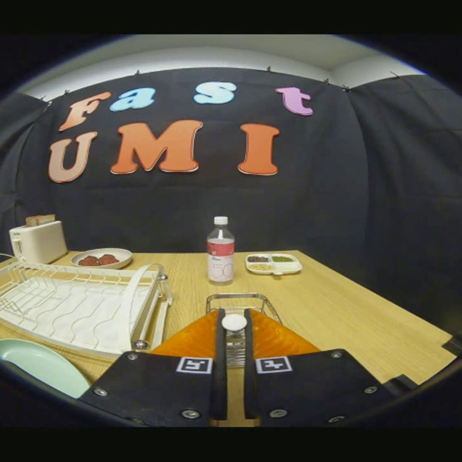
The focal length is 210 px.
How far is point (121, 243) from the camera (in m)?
0.72
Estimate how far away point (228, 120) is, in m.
0.67
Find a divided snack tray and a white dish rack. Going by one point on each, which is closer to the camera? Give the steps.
Divided snack tray: pixel (269, 267), depth ≈ 55.5 cm
White dish rack: pixel (84, 307), depth ≈ 30.7 cm
Depths: 30.7 < 55.5
Closer: white dish rack
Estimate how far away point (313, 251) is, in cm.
79.4
